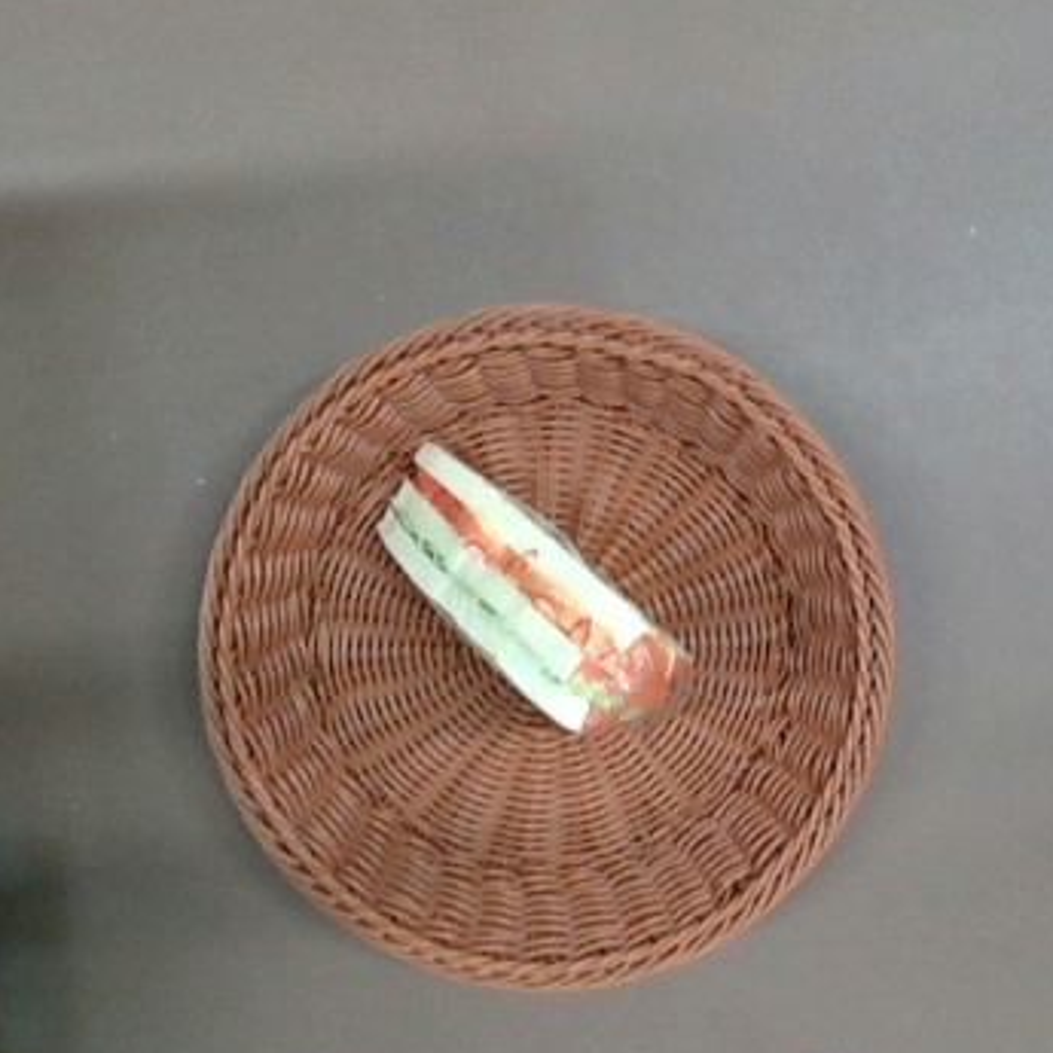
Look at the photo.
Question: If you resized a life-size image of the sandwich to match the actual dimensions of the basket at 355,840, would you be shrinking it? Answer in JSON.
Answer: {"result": "no"}

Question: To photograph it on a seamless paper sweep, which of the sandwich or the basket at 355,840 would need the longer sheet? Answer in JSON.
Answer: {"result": "the basket"}

